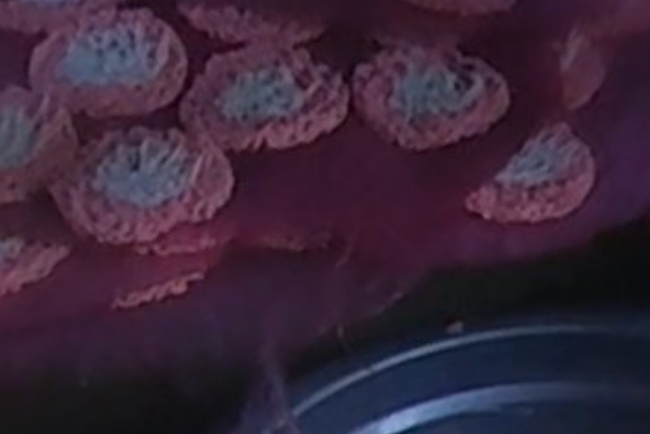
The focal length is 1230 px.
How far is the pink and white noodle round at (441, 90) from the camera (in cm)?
62.1
